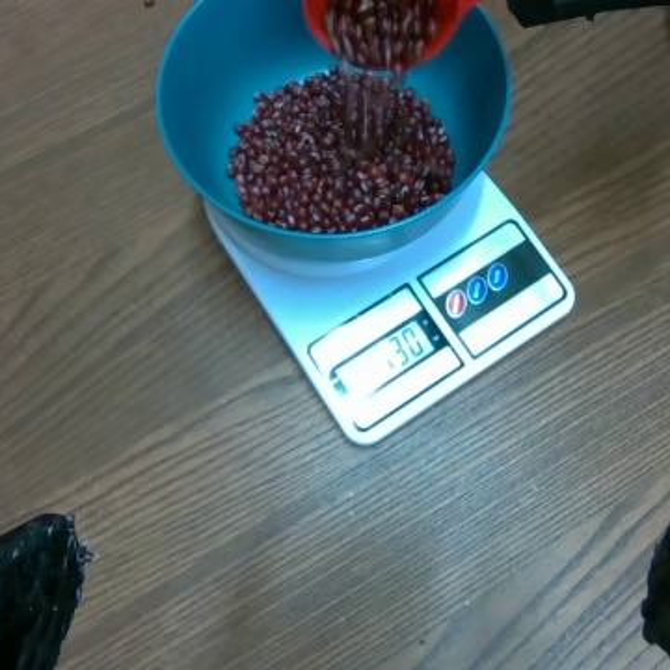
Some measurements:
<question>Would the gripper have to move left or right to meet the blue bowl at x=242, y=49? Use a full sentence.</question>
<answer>Compared with the jaws, the blue bowl at x=242, y=49 is off to the left.</answer>
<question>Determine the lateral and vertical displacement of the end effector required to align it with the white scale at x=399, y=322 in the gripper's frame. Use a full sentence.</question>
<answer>Aligning the claw with the white scale at x=399, y=322 in gripper coordinates takes 1.4 centimeters to the right and 6.8 centimeters down.</answer>
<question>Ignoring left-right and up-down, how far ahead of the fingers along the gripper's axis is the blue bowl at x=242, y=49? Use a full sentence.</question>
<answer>Looking down the gripper's axis, the fingertips are behind the blue bowl at x=242, y=49 by 28.7 centimeters.</answer>
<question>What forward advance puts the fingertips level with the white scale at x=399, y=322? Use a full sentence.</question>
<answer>Along the tool axis, the white scale at x=399, y=322 sits beyond the tool tip by 23.2 centimeters.</answer>
